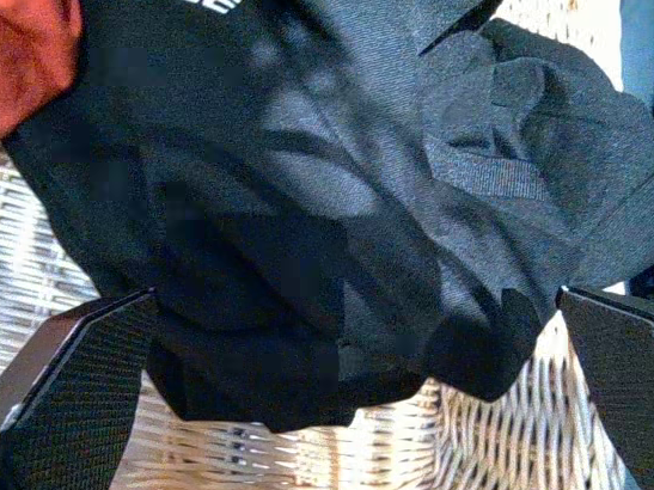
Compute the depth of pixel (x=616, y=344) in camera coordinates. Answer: 8.9 cm.
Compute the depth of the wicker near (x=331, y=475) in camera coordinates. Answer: 17.7 cm.
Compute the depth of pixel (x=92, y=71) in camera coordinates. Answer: 14.1 cm.
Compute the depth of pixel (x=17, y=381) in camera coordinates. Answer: 6.5 cm.
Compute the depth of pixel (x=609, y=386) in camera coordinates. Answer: 9.1 cm.
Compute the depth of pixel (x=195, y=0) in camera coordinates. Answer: 13.5 cm.
